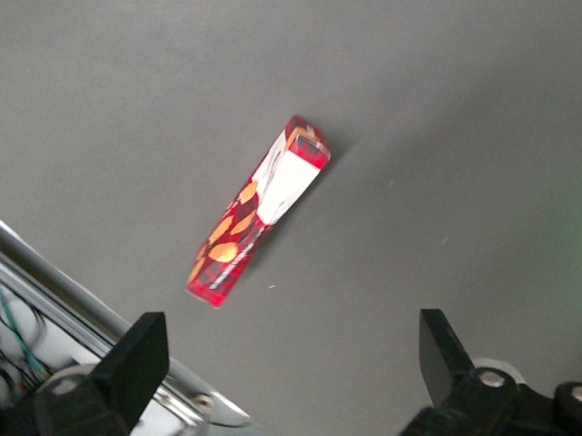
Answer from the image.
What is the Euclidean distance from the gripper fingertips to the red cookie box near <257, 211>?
11.5 in
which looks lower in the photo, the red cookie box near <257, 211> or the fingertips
the fingertips
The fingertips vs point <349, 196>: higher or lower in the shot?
lower
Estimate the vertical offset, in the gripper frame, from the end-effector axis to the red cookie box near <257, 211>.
down by 1.3 in
